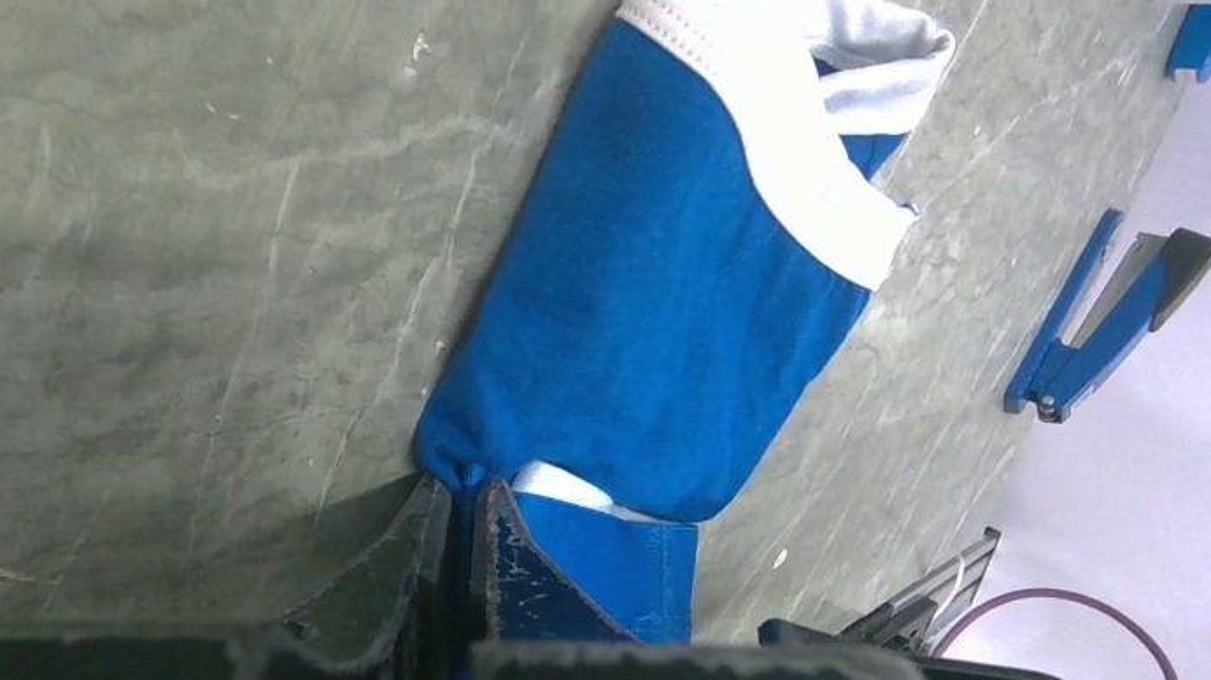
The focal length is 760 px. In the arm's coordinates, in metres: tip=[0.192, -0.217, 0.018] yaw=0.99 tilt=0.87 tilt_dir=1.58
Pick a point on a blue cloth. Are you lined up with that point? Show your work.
Blue cloth: at (665, 318)
Spot straight below the gripper: (442, 473)
Gap right in the picture ~ 0.045 m
Gap up in the picture ~ 0.027 m
Picture right, in the arm's axes = (cos(yaw), sin(yaw)) = (cos(0.99), sin(0.99)) = (0.549, 0.836)
Picture up, in the arm's axes = (-sin(yaw), cos(yaw)) = (-0.836, 0.549)
Move = gap right * picture right + gap up * picture up = 0.045 * (0.549, 0.836) + 0.027 * (-0.836, 0.549) = (0.002, 0.052) m
Target = tip + move = (0.192, -0.217) + (0.002, 0.052) = (0.194, -0.165) m
Distance to move = sqrt(0.002**2 + 0.052**2) = 0.052 m
Lined up (within 0.02 m)? 0.052 >= 0.02, so no
